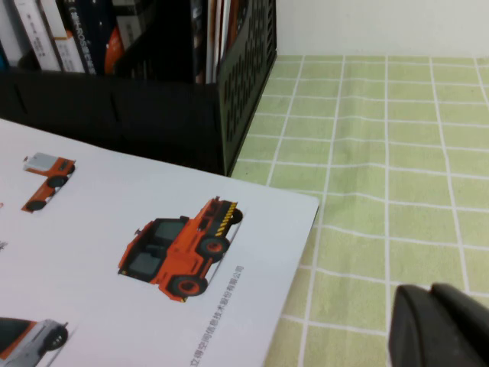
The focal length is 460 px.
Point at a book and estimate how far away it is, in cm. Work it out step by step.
Position in the image: (59, 27)
Opposite edges: (54, 39), (72, 32)
Size in the image = √((72 - 54)² + (39 - 32)²) = 19 px
Physical size ≈ 1.6 cm
Depth = focal length × physical size / size in the image = 460 × 1.6 / 19 = 38.7 cm
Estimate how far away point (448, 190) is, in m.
0.374
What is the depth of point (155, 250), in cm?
30.5
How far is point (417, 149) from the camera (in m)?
0.417
